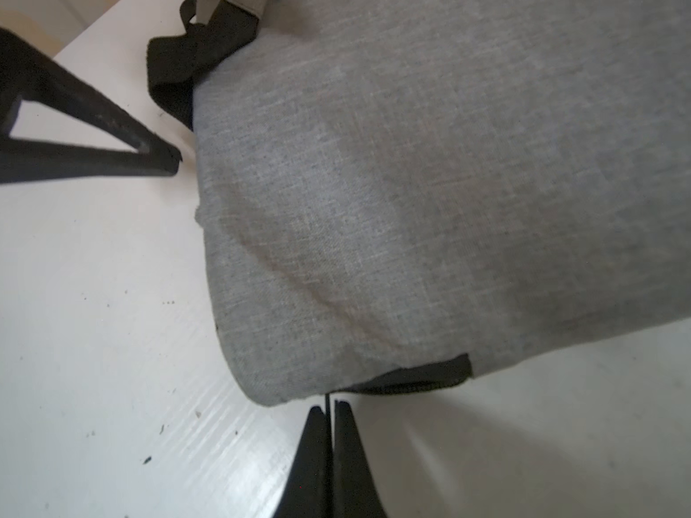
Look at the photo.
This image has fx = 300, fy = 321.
what depth is point (134, 464) at
In cm, please. No need to be exact. roughly 13 centimeters
From where this photo was taken, how far away is point (352, 446), in cm? No need to be exact. roughly 8 centimeters
How far does point (21, 389) sit from point (142, 212), in cm? No need to be exact. roughly 11 centimeters
Could you tell me how far apart point (134, 464) and point (352, 446) really are, in cm? No need to be exact. roughly 12 centimeters
Which is nearer to us in this shot, point (176, 429) or point (142, 212)? point (176, 429)
What distance is point (506, 422) from the camera at, in cm? No need to be exact. roughly 12 centimeters
